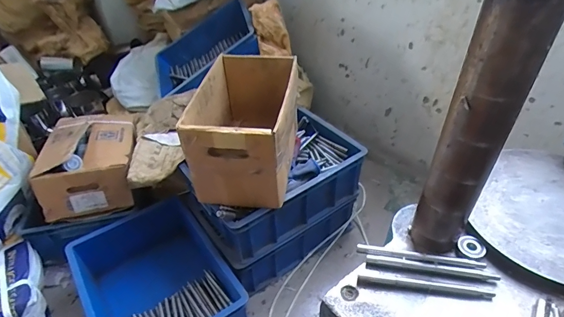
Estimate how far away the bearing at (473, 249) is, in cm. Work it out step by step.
Endpoints: (457, 247), (485, 247)
Physical size ≈ 3.9 cm
Apparent size = 485 − 457 = 28 px
Focal length ≈ 360 px
Distance from the camera = focal length × physical size / apparent size = 360 × 3.9 / 28 = 50.1 cm
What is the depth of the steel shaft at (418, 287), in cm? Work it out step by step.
Endpoints: (358, 277), (495, 295)
Physical size ≈ 17.4 cm
Apparent size = √((495 − 358)² + (295 − 277)²) = 138 px
Distance from the camera = focal length × physical size / apparent size = 360 × 17.4 / 138 = 45.4 cm
